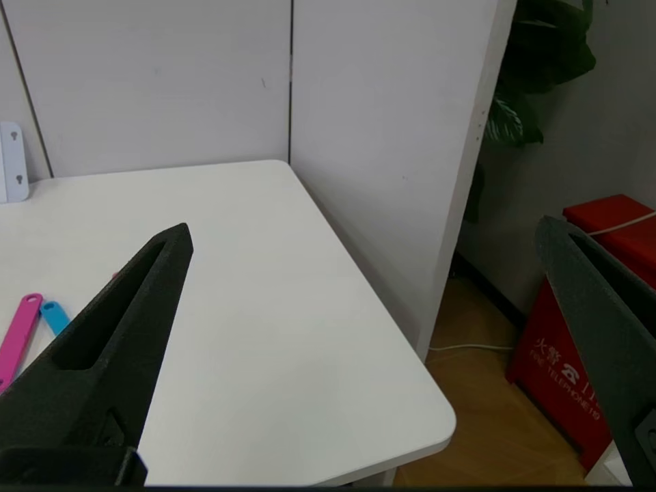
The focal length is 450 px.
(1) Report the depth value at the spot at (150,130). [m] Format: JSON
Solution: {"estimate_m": 0.729}
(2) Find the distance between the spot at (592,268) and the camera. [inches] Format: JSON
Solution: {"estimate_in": 3.9}
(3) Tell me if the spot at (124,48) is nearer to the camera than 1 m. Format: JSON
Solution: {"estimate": true}
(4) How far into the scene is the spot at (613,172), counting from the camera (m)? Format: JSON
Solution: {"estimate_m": 1.114}
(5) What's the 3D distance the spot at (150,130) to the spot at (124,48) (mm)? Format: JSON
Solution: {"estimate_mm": 126}
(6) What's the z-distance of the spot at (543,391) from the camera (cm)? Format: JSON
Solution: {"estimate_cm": 119.2}
